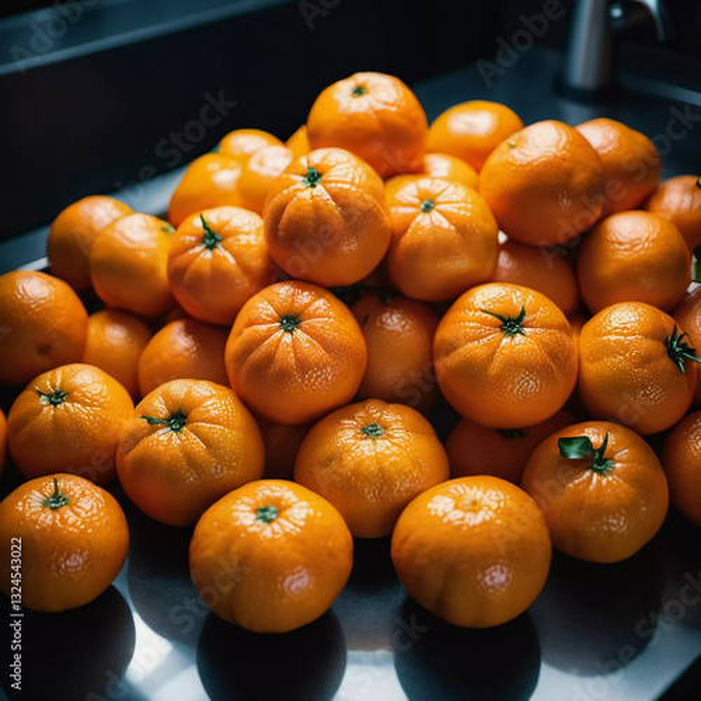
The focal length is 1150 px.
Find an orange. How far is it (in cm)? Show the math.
Location: (271, 555)
Edges: (189, 569), (352, 543)
Span in the image = √((352 − 189)² + (569 − 543)²) = 165 px
Actual span ≈ 6.9 cm
Distance from the camera = focal length × actual span ÷ span in the image = 1150 × 6.9 ÷ 165 = 48.1 cm
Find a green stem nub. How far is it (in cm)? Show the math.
Location: (586, 453)
Edges: (558, 439), (613, 464)
Span in the image = √((613 − 558)² + (464 − 439)²) = 60 px
Actual span ≈ 2.7 cm
Distance from the camera = focal length × actual span ÷ span in the image = 1150 × 2.7 ÷ 60 = 51.8 cm
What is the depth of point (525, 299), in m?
0.54
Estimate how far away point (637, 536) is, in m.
0.51
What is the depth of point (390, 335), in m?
0.57
